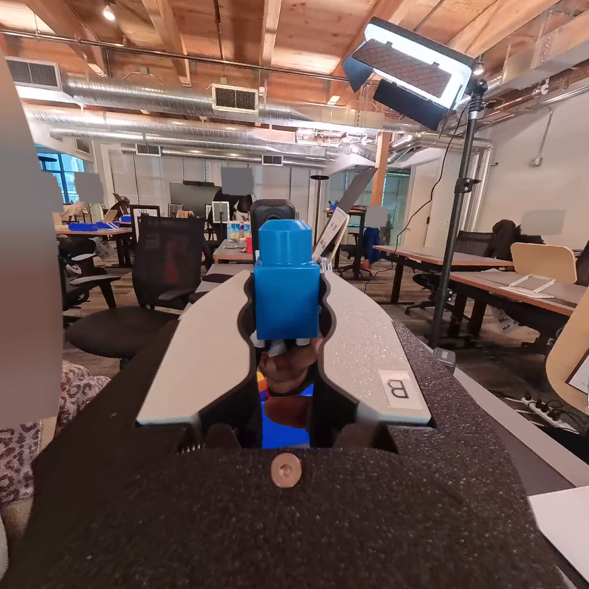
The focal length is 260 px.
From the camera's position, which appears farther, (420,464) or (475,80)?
(475,80)

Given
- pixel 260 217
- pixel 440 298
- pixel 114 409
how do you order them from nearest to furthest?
pixel 114 409, pixel 260 217, pixel 440 298

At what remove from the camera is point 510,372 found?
1.973m

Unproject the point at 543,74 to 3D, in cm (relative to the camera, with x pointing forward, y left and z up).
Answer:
(275.9, -264.5, 233.9)

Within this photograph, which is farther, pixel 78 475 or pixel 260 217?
pixel 260 217

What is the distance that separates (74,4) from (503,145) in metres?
6.707

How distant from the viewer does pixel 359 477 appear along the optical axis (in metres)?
0.050

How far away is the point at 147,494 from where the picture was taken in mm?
47

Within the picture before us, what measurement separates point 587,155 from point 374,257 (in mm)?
3055

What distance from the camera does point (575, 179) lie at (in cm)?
371.1

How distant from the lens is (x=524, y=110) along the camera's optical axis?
408.0 cm

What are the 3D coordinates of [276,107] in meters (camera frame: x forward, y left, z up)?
(4.083, 0.278, 2.993)

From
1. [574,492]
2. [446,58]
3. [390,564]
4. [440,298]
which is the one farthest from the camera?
[440,298]

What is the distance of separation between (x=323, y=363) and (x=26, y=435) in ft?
1.074

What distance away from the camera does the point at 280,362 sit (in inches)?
8.36

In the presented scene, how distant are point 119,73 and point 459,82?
5651mm

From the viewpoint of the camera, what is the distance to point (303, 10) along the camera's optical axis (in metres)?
3.048

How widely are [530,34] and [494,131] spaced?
5.776 ft

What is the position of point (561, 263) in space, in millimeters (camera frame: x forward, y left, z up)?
(1465, -1486, 175)

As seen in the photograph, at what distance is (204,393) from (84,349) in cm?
141.2

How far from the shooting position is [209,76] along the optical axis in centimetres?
429.9

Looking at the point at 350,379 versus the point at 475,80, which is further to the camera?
the point at 475,80

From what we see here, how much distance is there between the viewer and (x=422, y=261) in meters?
2.520
